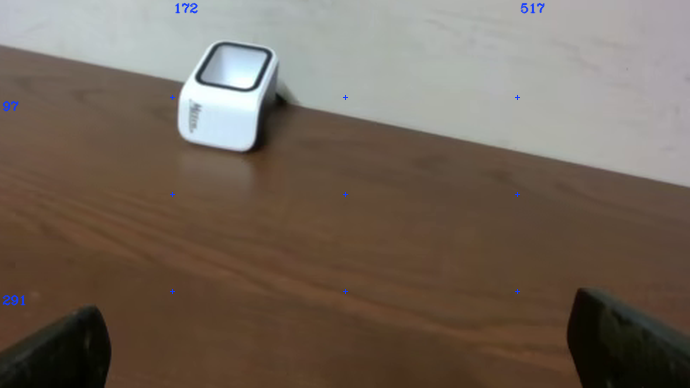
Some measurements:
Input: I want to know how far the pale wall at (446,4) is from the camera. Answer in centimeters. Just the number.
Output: 52.3
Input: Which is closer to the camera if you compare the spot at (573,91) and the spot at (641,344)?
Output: spot at (641,344)
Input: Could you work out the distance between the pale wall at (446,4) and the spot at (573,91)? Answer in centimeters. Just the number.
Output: 18.3
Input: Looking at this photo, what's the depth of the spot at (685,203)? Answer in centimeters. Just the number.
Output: 54.2
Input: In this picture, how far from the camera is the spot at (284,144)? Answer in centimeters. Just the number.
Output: 52.0
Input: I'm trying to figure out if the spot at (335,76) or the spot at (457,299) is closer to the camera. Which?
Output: spot at (457,299)
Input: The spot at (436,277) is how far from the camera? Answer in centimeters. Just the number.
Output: 37.0
